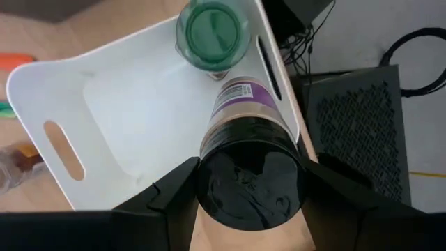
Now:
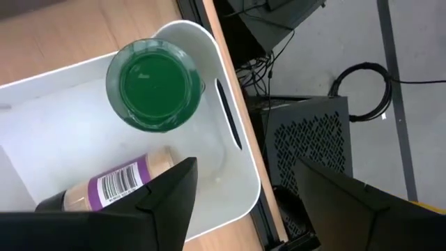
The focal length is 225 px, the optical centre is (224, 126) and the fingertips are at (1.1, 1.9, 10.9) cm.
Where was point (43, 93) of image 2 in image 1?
[115, 62]
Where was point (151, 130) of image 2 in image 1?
[211, 69]
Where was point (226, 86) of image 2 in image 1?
[267, 41]
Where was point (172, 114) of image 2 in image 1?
[228, 55]
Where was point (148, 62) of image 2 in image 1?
[207, 13]
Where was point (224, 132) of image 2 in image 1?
[266, 87]
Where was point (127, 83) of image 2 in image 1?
[193, 32]
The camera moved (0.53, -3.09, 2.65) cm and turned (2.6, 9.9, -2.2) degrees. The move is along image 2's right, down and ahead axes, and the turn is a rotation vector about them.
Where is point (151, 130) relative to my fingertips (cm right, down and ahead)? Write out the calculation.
In image 1: (211, 69)
Lens distortion: small
Corrected for the turn = (211, 69) rotated by (-2.6, -9.9, 2.2) degrees = (174, 77)
Disparity in y = 77 - 130 = -53 px
Pixels from centre = 77 - 126 = -49 px
Depth = (focal length × move down - pixels from centre × move ahead) / disparity = (225 × (-3.09) - (-49) × 2.65) / (-53) = (-695.25 - (-129.85)) / (-53) = -565.4 / (-53) = 10.7 cm
Right of the camera = (x - centre x) × depth / focal length = (151 - 224) × 10.7 / 225 = -3.5 cm
Down from the camera = (y - centre y) × depth / focal length = (130 - 126) × 10.7 / 225 = 0.2 cm
Offset = (right, down, depth) - fingertips = (-3.5, 0.2, 10.7) - (1.1, 1.9, 10.9) = (-4.6, -1.7, -0.2) cm
Would closing now pinch that exact spot? maybe
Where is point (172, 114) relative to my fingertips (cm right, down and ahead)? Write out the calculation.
In image 1: (228, 55)
Lens distortion: small
Corrected for the turn = (228, 55) rotated by (-2.6, -9.9, 2.2) degrees = (192, 65)
Disparity in y = 65 - 114 = -49 px
Pixels from centre = 65 - 126 = -61 px
Depth = (focal length × move down - pixels from centre × move ahead) / disparity = (225 × (-3.09) - (-61) × 2.65) / (-49) = (-695.25 - (-161.65)) / (-49) = -533.6 / (-49) = 10.9 cm
Right of the camera = (x - centre x) × depth / focal length = (172 - 224) × 10.9 / 225 = -2.5 cm
Down from the camera = (y - centre y) × depth / focal length = (114 - 126) × 10.9 / 225 = -0.6 cm
Offset = (right, down, depth) - fingertips = (-2.5, -0.6, 10.9) - (1.1, 1.9, 10.9) = (-3.6, -2.5, 0.0) cm
Would closing now pinch that exact spot? no
